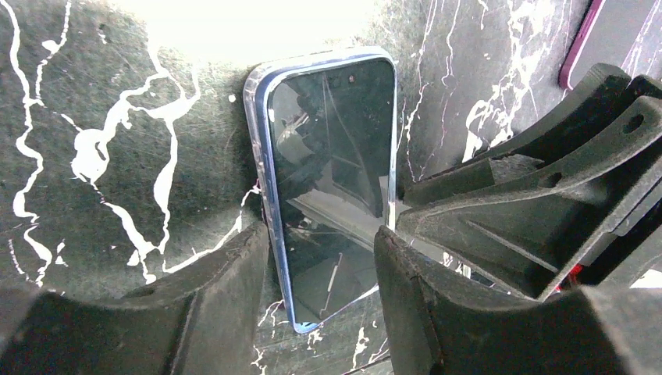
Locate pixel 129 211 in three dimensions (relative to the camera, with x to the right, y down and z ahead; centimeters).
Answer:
(-8.2, 0.9, 14.0)

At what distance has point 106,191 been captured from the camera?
133mm

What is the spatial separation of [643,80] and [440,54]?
0.295 feet

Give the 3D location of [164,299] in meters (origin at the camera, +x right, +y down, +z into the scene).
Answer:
(-0.032, 0.022, 0.067)

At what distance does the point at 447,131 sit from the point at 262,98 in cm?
13.5

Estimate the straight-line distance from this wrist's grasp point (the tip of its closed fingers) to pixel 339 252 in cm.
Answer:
4.2

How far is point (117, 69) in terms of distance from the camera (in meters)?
0.120

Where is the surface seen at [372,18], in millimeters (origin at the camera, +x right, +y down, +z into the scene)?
(23, -82, 160)

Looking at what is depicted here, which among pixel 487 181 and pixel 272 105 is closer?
pixel 272 105

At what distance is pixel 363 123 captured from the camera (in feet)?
0.527

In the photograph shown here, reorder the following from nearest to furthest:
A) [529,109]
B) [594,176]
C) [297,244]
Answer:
[594,176], [297,244], [529,109]

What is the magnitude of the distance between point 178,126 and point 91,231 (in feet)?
0.181

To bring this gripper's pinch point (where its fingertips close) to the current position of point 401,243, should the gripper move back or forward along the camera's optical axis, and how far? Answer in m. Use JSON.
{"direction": "back", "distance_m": 0.033}

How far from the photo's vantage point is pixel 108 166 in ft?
0.427

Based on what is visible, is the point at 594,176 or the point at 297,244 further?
the point at 297,244

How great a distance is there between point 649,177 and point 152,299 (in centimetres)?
16.2

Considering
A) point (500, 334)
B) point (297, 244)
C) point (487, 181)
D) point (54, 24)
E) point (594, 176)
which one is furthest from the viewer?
point (487, 181)

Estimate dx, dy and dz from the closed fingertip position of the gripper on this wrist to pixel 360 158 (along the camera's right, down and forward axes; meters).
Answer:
(0.020, -0.034, 0.019)

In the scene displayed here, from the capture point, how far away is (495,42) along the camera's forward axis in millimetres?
207

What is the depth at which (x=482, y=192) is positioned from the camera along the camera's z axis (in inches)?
6.36

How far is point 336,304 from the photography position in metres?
0.202

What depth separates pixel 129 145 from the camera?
0.131 meters

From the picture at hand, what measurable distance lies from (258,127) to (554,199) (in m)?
0.132

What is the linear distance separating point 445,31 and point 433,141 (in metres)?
0.063

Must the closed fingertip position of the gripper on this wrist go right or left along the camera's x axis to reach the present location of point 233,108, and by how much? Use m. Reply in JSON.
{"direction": "left", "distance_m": 0.037}

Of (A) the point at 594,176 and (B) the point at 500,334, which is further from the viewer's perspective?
(A) the point at 594,176

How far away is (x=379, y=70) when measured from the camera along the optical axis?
0.503ft
